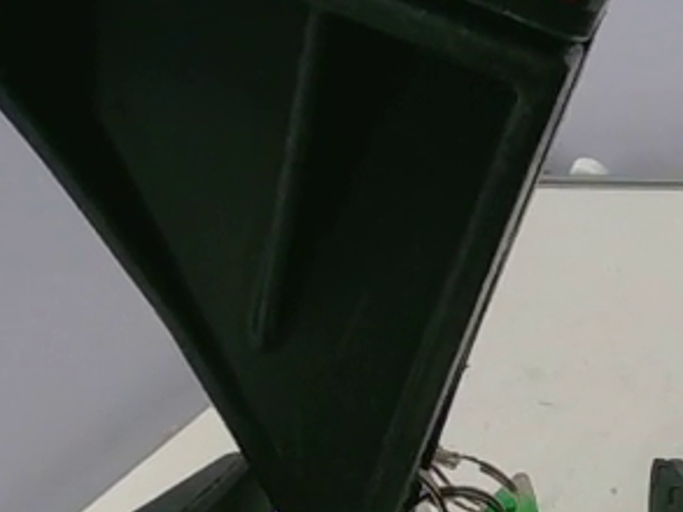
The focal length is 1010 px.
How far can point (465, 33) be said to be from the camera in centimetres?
9.2

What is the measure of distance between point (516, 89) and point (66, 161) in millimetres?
55

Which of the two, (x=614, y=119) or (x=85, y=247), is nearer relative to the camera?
(x=85, y=247)

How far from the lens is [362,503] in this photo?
135 millimetres

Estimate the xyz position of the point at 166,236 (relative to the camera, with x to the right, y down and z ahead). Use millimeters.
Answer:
(-21, -2, 129)

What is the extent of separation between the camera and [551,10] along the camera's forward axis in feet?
0.290

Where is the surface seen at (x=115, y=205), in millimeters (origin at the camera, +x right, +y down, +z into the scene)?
(-26, -6, 126)

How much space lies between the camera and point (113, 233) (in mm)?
126

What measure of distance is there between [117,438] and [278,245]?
0.695 m

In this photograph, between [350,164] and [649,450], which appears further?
[649,450]

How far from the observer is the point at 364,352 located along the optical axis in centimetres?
12.5

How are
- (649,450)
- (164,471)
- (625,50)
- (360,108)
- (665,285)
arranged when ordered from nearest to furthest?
1. (360,108)
2. (649,450)
3. (665,285)
4. (164,471)
5. (625,50)

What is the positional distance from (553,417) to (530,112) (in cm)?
51.0

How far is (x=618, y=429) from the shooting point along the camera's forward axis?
0.548 m

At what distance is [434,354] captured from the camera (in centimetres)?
12.0

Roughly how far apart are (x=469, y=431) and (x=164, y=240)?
1.638 feet

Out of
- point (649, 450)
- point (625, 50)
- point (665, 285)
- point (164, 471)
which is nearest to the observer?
point (649, 450)

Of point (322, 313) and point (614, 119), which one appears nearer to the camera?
point (322, 313)

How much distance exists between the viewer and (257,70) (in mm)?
116

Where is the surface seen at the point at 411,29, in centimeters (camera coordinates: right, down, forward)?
(0.7, -2.0, 9.4)

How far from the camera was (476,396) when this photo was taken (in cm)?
63.8

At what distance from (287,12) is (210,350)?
4.5cm

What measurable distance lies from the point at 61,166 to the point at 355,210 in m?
0.034
